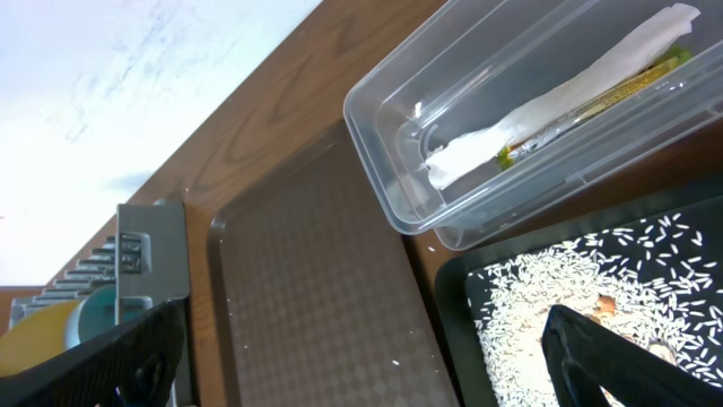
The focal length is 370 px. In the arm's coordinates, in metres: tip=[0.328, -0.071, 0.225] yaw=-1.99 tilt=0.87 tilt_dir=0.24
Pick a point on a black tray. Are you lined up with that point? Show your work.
Black tray: at (651, 205)
Going straight down, the gripper lands at: (539, 302)
Offset right in the image ≈ 0.076 m
Offset up in the image ≈ 0.065 m
Image right, in the arm's axes = (cos(yaw), sin(yaw)) = (cos(-1.99), sin(-1.99)) = (-0.407, -0.913)
Image up, in the arm's axes = (-sin(yaw), cos(yaw)) = (0.913, -0.407)
Move = offset right × image right + offset up × image up = 0.076 × (-0.407, -0.913) + 0.065 × (0.913, -0.407) = (0.028, -0.096) m
New position = tip + move = (0.328, -0.071) + (0.028, -0.096) = (0.356, -0.167) m
Distance to move = √(0.028² + (-0.096)²) = 0.100 m
Lined up (within 0.02 m)? 0.100 ≥ 0.02, so no
